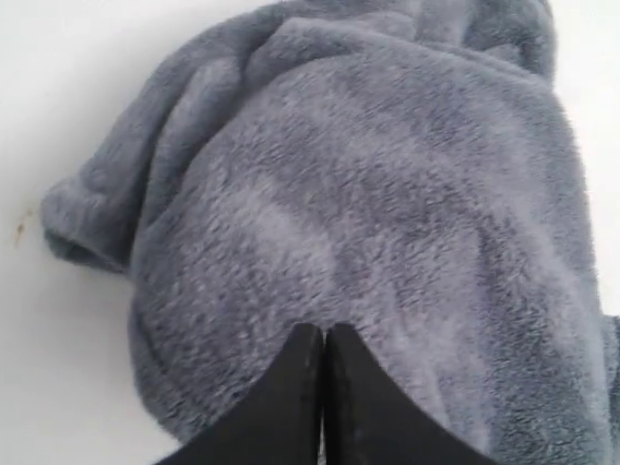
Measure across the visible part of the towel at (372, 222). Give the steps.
Actual size ≈ 22.5 cm
Endpoints: (86, 163), (594, 268)
Size in the image = √((594 - 86)² + (268 - 163)²) = 519 px
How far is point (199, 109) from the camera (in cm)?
24.1
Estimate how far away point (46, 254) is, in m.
0.286
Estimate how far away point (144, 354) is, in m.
0.185
